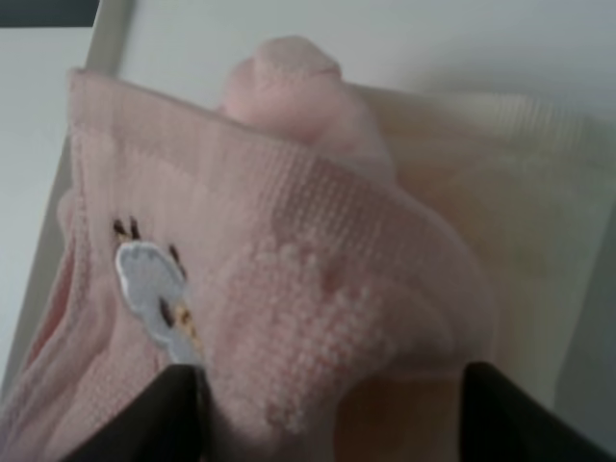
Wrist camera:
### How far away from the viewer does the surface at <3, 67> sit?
31.9 cm

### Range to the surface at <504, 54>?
19.6 cm

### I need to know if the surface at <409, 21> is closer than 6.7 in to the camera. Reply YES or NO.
NO

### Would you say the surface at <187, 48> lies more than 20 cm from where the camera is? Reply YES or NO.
YES

